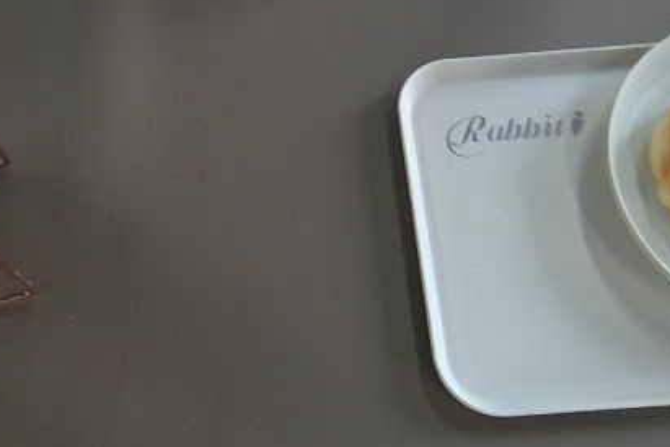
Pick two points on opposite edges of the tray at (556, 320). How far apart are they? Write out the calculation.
True size ≈ 22.5 cm
Edges: (589, 50), (617, 407)
Apparent size = √((617 − 589)² + (407 − 50)²) = 358 px
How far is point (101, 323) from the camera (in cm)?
44.4
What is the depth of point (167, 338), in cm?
43.9
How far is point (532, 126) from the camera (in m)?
0.47
